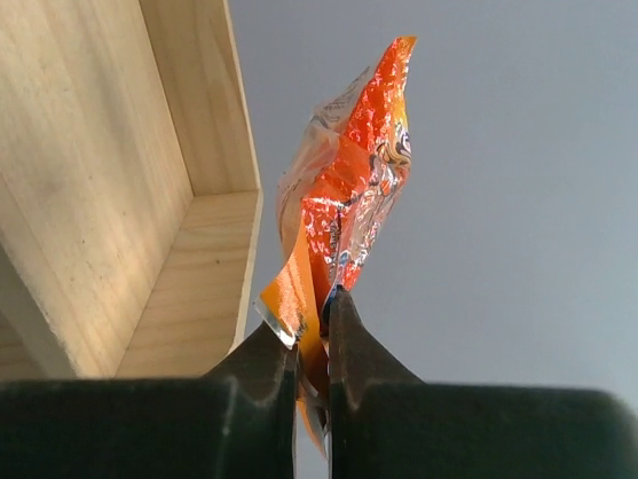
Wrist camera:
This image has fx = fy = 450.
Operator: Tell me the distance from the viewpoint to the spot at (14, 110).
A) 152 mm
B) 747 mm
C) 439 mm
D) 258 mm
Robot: A) 152 mm
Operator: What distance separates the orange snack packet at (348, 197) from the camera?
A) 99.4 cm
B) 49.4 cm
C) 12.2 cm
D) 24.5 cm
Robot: C) 12.2 cm
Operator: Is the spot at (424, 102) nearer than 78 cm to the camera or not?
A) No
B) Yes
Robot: B) Yes
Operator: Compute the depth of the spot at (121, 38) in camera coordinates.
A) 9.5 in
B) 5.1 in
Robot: A) 9.5 in
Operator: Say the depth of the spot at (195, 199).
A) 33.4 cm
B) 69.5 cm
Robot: A) 33.4 cm
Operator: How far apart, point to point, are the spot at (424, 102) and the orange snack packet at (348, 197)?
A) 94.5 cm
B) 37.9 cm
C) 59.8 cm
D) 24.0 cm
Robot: B) 37.9 cm
